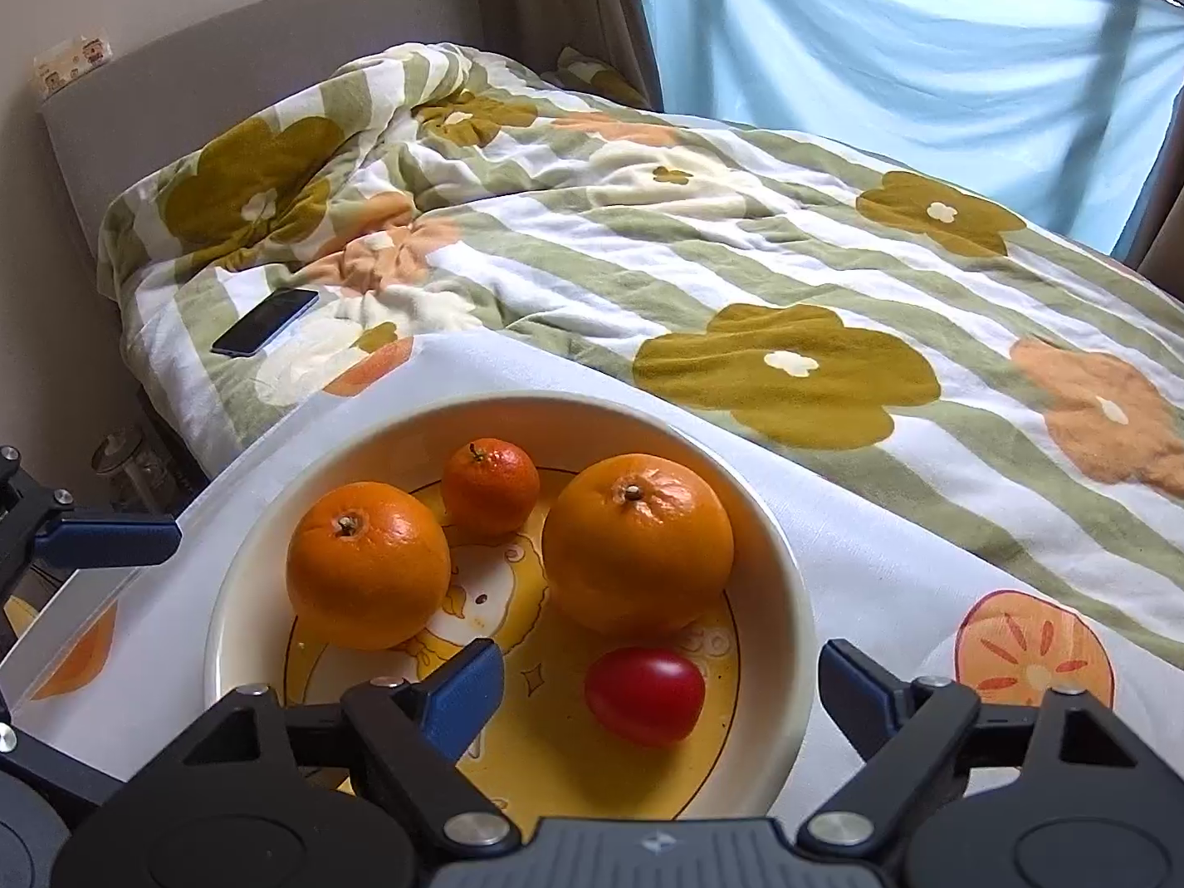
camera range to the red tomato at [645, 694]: 17.1 cm.
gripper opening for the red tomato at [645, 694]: 3.5 cm.
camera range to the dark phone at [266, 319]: 63.8 cm.
